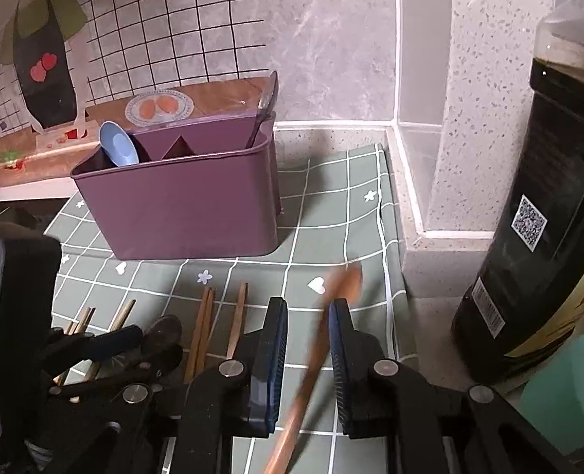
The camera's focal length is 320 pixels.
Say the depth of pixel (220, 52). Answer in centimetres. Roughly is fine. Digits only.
32
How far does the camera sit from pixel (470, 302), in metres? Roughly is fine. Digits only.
0.18
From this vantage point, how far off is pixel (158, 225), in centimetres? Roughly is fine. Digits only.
26
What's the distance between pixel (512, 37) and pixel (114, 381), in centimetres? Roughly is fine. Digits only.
28
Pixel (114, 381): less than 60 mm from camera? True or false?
False.
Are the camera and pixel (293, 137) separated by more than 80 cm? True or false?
False.
